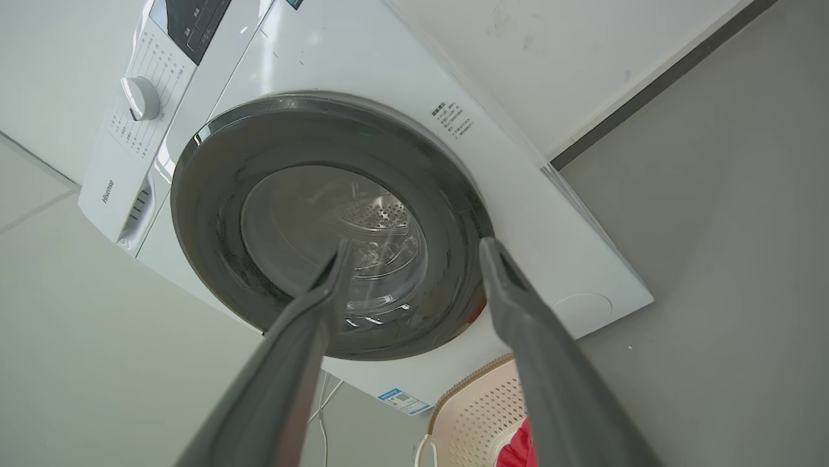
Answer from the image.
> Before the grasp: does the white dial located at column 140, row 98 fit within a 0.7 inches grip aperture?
no
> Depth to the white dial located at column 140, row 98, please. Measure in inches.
approx. 15.7 inches
